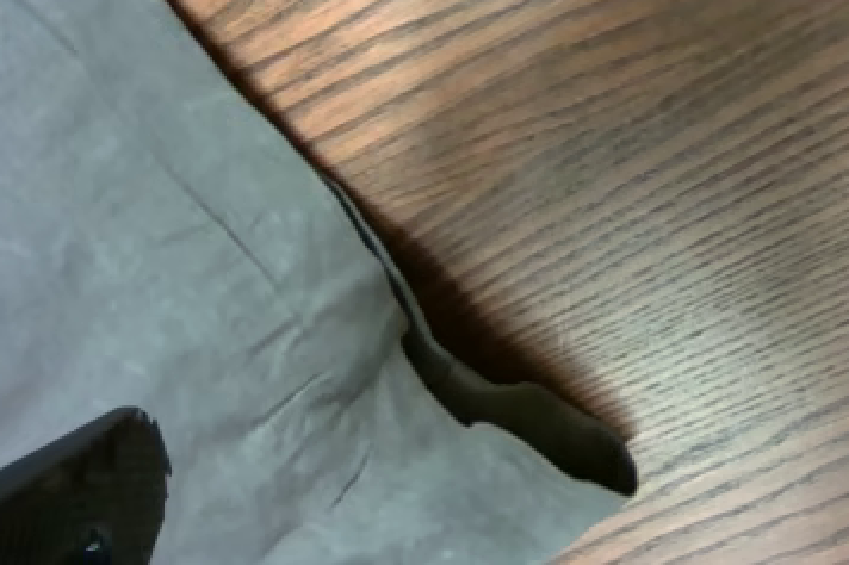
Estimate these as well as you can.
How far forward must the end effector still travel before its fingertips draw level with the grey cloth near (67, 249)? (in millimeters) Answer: 110 millimeters
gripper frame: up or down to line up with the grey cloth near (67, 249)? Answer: down
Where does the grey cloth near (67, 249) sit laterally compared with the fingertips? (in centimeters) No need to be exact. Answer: left: 13 centimeters
